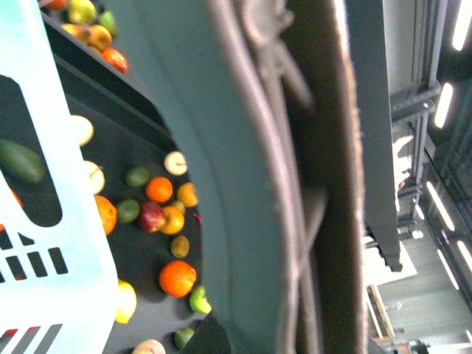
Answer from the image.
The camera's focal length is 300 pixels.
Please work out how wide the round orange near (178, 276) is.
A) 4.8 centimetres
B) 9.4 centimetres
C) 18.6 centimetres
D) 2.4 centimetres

B) 9.4 centimetres

